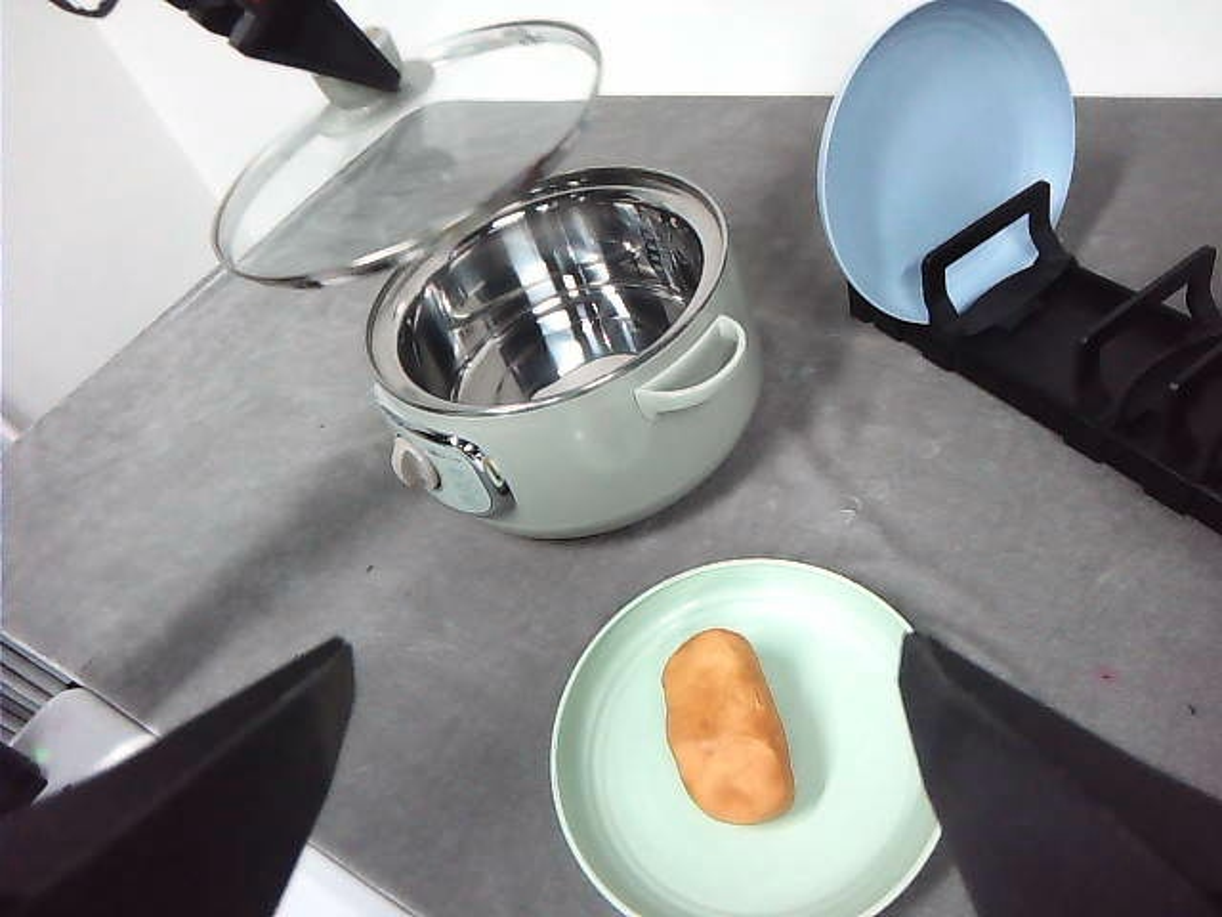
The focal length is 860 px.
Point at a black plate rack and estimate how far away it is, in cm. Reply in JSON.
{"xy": [1117, 371], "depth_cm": 52.3}
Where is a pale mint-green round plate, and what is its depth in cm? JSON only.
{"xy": [854, 839], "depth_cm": 40.1}
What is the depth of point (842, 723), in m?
0.44
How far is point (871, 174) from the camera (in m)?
0.55
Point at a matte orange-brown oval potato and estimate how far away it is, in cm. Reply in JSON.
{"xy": [722, 721], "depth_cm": 40.4}
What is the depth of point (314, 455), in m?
0.70
